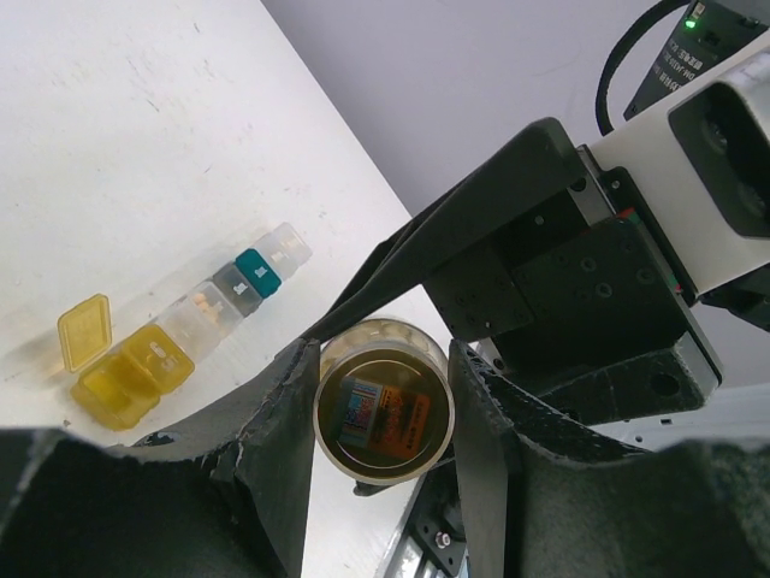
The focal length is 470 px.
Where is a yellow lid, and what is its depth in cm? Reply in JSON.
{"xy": [84, 325], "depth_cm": 24.6}
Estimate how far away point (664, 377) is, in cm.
14.1
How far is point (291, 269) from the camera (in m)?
0.413
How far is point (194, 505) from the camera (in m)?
0.054
